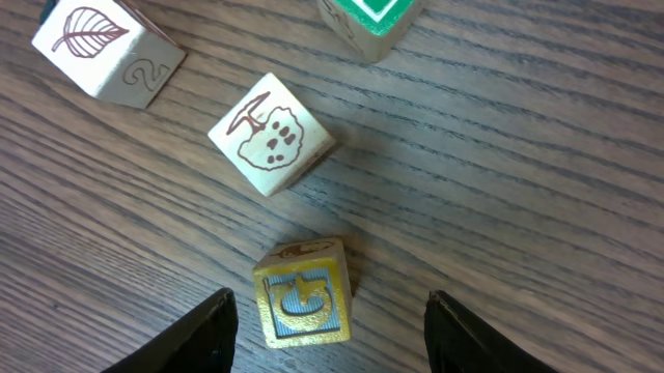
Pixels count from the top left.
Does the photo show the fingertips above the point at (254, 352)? Yes.
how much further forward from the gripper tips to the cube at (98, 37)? 5.0 cm.
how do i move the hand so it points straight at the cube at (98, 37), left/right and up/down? Left 7.8 cm; up 7.0 cm.
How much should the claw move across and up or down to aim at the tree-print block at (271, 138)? Left 1.9 cm; up 3.9 cm.
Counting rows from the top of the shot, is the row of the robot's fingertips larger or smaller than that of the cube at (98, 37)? Larger.
